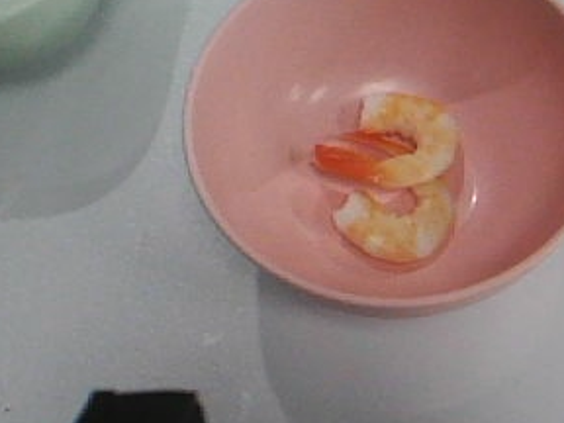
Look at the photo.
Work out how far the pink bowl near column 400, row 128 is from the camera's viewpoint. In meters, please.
~0.348 meters
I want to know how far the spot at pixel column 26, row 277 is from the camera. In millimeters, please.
~357 millimeters
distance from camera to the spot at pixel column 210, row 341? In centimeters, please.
~33.7 centimeters
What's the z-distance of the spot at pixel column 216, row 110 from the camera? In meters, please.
~0.319 meters
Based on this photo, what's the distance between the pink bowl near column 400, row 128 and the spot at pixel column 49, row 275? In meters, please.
~0.136 meters
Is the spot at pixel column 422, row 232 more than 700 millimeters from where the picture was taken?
no
